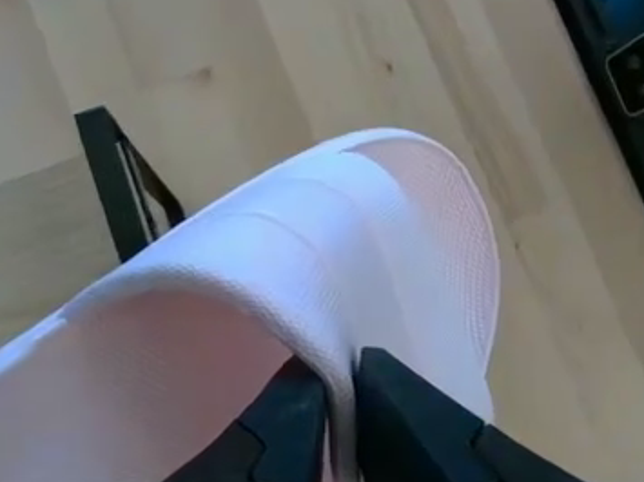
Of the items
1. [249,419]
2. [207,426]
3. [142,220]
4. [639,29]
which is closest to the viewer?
[249,419]

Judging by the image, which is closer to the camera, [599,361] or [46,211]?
[46,211]

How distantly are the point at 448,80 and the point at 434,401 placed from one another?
1.187 ft

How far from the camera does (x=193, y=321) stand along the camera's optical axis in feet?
0.410

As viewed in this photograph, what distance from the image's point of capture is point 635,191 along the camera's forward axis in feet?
1.344

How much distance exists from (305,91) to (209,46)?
72 millimetres

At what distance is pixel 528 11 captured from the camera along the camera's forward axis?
0.422m

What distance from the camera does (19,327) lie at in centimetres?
22.8

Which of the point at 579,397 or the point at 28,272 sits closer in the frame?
the point at 28,272

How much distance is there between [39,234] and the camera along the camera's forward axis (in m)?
0.233

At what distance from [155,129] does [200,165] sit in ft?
0.128

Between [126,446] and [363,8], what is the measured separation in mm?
355

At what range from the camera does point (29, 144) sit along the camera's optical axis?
0.380 metres

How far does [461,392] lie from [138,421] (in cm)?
8.1

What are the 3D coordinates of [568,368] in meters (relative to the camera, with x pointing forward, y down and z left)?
(0.387, 0.084, -0.160)

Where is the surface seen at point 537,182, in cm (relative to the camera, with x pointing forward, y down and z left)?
(40.4, -3.9, -14.4)

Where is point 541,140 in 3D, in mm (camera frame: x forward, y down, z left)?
(409, -67, -147)

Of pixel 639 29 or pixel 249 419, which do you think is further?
pixel 639 29

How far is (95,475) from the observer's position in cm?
13.4

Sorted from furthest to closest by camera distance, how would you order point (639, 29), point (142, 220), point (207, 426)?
point (639, 29) → point (142, 220) → point (207, 426)

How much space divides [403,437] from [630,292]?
38.0 cm

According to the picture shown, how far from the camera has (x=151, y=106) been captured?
390 mm

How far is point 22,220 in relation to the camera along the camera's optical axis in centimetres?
23.4
